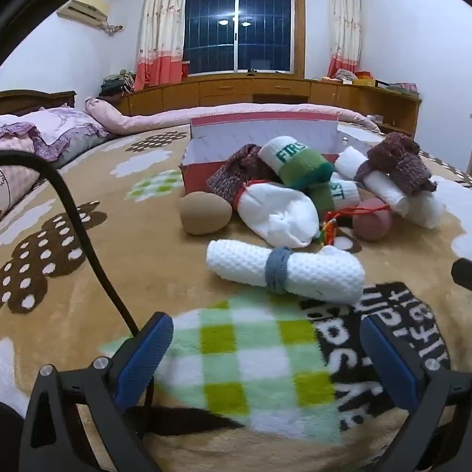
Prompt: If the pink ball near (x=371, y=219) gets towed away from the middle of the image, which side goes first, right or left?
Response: Right.

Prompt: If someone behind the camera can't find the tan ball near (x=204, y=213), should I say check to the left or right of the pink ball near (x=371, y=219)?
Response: Left.

